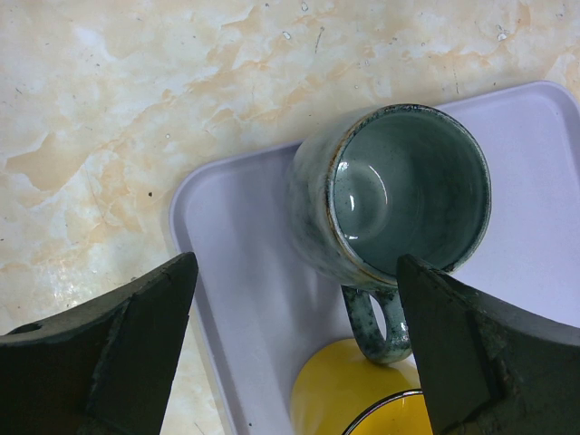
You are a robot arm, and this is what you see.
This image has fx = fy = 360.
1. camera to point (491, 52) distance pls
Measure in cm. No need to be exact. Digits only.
26
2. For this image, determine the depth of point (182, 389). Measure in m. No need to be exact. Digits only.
0.22
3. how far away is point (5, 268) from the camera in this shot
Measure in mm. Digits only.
197
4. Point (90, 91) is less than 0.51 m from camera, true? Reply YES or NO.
YES
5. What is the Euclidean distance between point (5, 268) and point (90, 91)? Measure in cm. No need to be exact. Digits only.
11
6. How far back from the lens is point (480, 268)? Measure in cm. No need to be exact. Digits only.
26
